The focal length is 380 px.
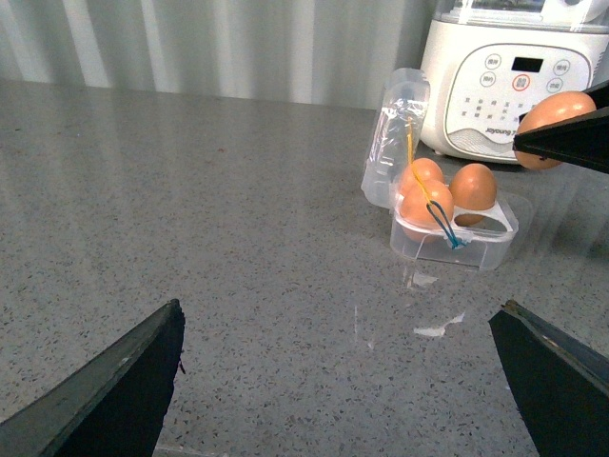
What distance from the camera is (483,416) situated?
205 millimetres

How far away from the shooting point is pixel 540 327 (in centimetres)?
8.6

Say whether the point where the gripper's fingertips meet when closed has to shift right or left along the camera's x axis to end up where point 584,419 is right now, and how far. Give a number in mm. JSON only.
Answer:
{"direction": "right", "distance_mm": 46}

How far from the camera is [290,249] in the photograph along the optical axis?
1.075ft

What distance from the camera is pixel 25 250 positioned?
0.309m

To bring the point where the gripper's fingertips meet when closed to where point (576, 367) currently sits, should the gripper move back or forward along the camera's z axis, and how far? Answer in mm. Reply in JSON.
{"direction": "back", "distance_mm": 28}

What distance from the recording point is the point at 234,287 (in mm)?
284

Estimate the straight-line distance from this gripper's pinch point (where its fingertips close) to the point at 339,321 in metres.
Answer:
0.163

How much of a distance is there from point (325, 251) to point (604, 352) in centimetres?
20.6

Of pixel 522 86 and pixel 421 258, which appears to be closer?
pixel 421 258

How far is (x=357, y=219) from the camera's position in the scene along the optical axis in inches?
14.83

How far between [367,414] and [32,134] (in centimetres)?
59.0

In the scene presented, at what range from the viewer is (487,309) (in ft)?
0.905

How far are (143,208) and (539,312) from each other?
0.357m

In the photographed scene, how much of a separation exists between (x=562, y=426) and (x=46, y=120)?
727 millimetres

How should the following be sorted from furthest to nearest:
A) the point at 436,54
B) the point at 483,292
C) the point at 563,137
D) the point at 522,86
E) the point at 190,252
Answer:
the point at 436,54
the point at 522,86
the point at 190,252
the point at 483,292
the point at 563,137

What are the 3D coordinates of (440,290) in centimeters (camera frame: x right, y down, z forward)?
(10.5, 4.3, 29.1)

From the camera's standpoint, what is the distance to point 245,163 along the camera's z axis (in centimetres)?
48.6

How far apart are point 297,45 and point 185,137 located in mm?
306

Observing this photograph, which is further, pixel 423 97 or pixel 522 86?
pixel 522 86

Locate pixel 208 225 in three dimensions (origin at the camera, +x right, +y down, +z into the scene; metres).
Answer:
(-0.089, -0.009, 0.357)

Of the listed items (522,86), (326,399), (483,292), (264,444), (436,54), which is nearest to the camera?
(264,444)

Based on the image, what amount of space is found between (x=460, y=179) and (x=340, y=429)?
0.243 metres

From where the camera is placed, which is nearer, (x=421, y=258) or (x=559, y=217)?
(x=421, y=258)

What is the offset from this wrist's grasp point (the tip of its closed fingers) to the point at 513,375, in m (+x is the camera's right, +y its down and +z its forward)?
(0.042, 0.013, -0.009)

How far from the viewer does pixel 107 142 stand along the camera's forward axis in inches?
20.76

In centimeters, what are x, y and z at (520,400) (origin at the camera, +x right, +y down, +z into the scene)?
(5.2, 4.0, 9.0)
